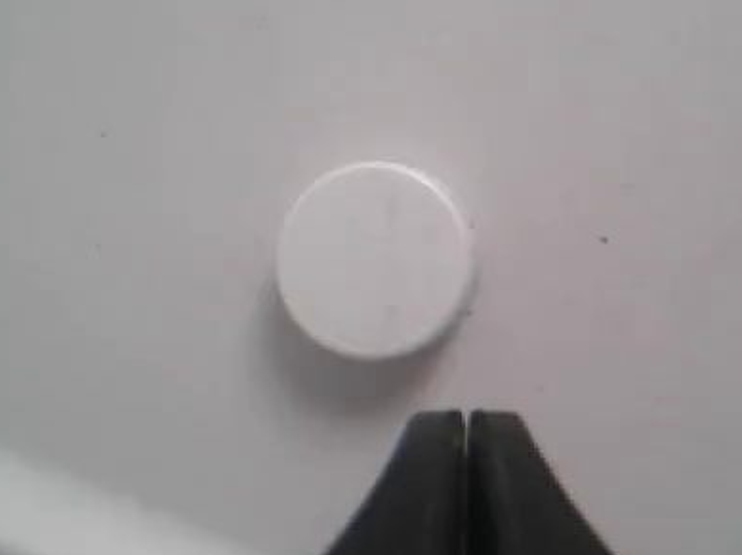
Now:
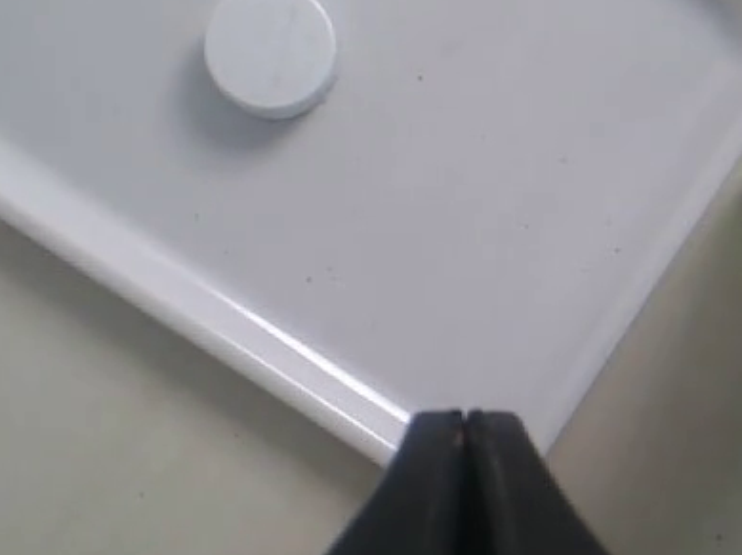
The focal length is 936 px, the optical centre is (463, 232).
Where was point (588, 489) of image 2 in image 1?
out of view
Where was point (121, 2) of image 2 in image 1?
[158, 246]
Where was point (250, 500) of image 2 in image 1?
out of view
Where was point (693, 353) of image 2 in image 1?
out of view
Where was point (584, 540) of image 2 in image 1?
on the gripper
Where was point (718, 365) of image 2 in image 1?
out of view
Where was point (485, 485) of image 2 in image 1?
on the gripper
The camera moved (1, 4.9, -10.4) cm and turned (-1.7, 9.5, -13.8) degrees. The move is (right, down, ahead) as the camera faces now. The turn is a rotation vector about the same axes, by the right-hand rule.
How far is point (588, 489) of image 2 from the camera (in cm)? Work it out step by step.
Match in image 1: out of view, so can't triangulate
Depth ≈ 29.9 cm
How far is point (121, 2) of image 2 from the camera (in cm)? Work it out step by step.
Match in image 1: (158, 246)
Lens distortion: small
Corrected for the turn = (158, 246) rotated by (1.7, -9.5, 13.8) degrees = (-15, 120)
Disparity in x = -15 − 121 = -136 px
Pixels from centre = -15 − 463 = -478 px
Depth = (focal length × move right − pixels from centre × move ahead) ÷ disparity = (936 × 1 − (-478) × (-10.4)) ÷ (-136) = (936 − 4971.2) ÷ (-136) = -4035.2 ÷ (-136) = 29.7 cm
